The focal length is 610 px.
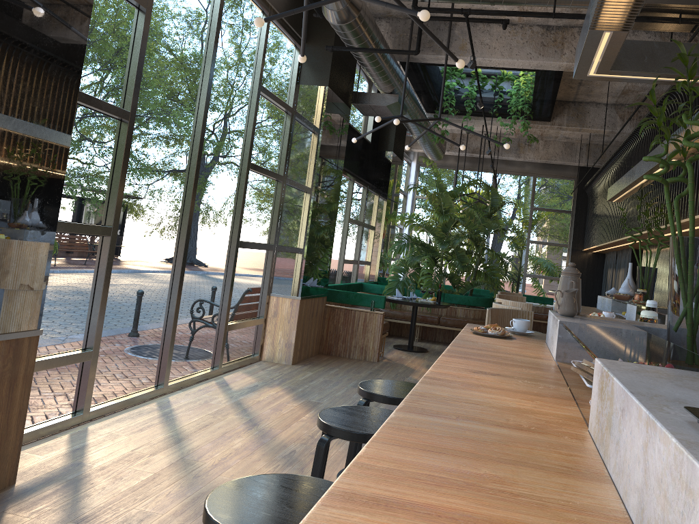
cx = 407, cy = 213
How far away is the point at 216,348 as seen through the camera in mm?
6013

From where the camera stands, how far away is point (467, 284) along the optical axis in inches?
436

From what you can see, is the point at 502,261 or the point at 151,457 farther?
the point at 502,261

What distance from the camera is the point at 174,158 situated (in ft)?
16.2

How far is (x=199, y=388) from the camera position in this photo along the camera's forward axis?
5397 millimetres

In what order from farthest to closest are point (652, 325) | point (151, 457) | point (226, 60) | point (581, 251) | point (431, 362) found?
point (581, 251) > point (431, 362) > point (226, 60) > point (151, 457) > point (652, 325)

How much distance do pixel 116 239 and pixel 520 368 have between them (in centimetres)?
332

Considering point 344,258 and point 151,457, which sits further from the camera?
point 344,258

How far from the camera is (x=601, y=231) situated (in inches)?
456

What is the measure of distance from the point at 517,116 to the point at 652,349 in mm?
8610

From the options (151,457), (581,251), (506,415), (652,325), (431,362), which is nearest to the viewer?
(506,415)

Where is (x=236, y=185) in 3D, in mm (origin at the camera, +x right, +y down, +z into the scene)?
(-1714, -284, 6081)

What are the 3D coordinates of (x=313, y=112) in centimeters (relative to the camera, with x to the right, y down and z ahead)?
(-111, -120, 718)

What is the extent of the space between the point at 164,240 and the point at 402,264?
20.8ft

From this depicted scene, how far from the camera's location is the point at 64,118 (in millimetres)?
3144

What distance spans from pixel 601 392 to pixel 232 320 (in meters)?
5.64

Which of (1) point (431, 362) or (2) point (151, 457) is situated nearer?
(2) point (151, 457)

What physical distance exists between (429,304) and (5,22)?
22.2ft

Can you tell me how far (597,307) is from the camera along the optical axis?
22.9 feet

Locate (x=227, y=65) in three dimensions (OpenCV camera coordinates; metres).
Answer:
(-1.68, -1.38, 5.65)

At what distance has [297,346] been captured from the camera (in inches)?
278

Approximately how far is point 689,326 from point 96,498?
2.88 m

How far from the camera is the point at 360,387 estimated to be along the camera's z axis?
3.01 m
